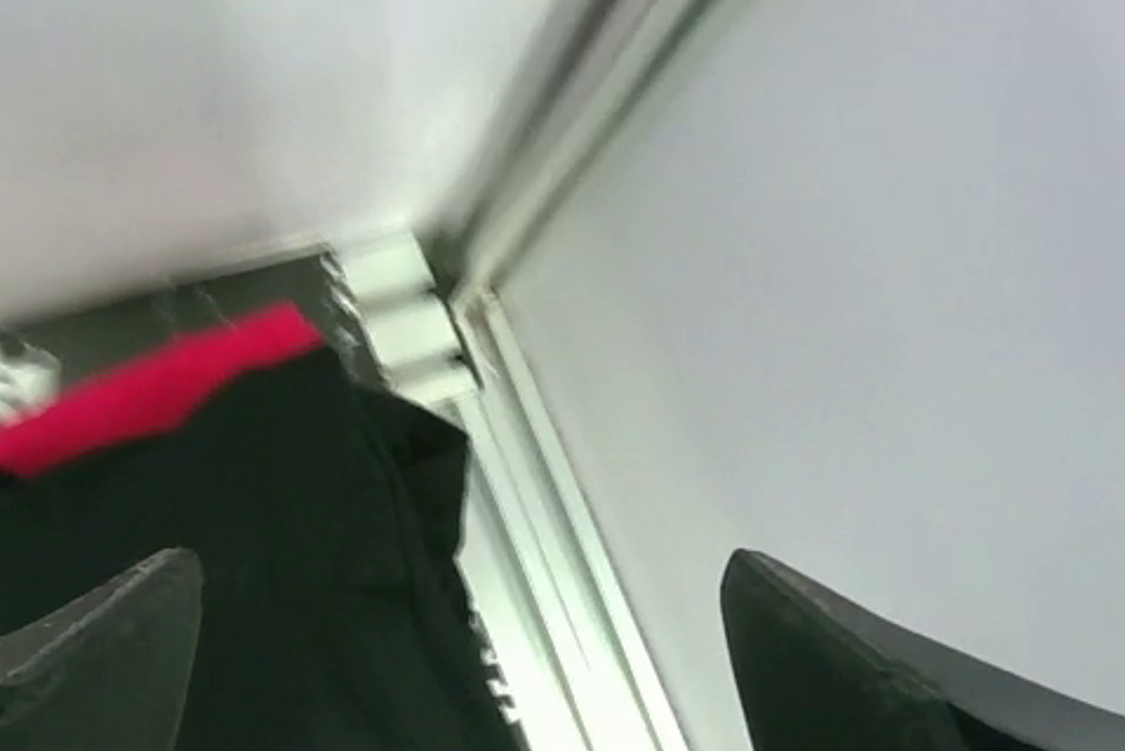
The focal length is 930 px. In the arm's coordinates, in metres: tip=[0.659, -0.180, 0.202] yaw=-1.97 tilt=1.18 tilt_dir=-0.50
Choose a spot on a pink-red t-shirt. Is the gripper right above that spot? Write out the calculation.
Pink-red t-shirt: pixel (60, 427)
Where the gripper would land: (356, 646)
Gap right in the image ≈ -0.092 m
Gap up in the image ≈ 0.069 m
Image right, in the arm's axes = (cos(yaw), sin(yaw)) = (cos(-1.97), sin(-1.97)) = (-0.389, -0.921)
Image up, in the arm's axes = (-sin(yaw), cos(yaw)) = (0.921, -0.389)
Move = gap right × image right + gap up × image up = -0.092 × (-0.389, -0.921) + 0.069 × (0.921, -0.389) = (0.099, 0.058) m
Target = tip + move = (0.659, -0.180) + (0.099, 0.058) = (0.758, -0.122) m
Length of the move = √(0.099² + 0.058²) = 0.115 m
Lined up (within 0.02 m)? 0.115 ≥ 0.02, so no
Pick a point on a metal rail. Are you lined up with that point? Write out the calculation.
Metal rail: pixel (518, 587)
Where the gripper would land: (356, 646)
Gap right in the image ≈ 0.071 m
Gap up in the image ≈ 0.031 m
Image right, in the arm's axes = (cos(yaw), sin(yaw)) = (cos(-1.97), sin(-1.97)) = (-0.389, -0.921)
Image up, in the arm's axes = (-sin(yaw), cos(yaw)) = (0.921, -0.389)
Move = gap right × image right + gap up × image up = 0.071 × (-0.389, -0.921) + 0.031 × (0.921, -0.389) = (0.001, -0.077) m
Target = tip + move = (0.659, -0.180) + (0.001, -0.077) = (0.660, -0.257) m
Length of the move = √(0.001² + (-0.077)²) = 0.077 m
Lined up (within 0.02 m)? 0.077 ≥ 0.02, so no
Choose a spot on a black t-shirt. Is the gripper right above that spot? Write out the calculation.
Black t-shirt: pixel (297, 658)
Where the gripper would land: (356, 646)
Gap right in the image ≈ -0.016 m
Gap up in the image ≈ -0.003 m
Image right, in the arm's axes = (cos(yaw), sin(yaw)) = (cos(-1.97), sin(-1.97)) = (-0.389, -0.921)
Image up, in the arm's axes = (-sin(yaw), cos(yaw)) = (0.921, -0.389)
Move = gap right × image right + gap up × image up = -0.016 × (-0.389, -0.921) + (-0.003) × (0.921, -0.389) = (0.003, 0.016) m
Target = tip + move = (0.659, -0.180) + (0.003, 0.016) = (0.662, -0.164) m
Length of the move = √(0.003² + 0.016²) = 0.016 m
Lined up (within 0.02 m)? 0.016 < 0.02, so yes
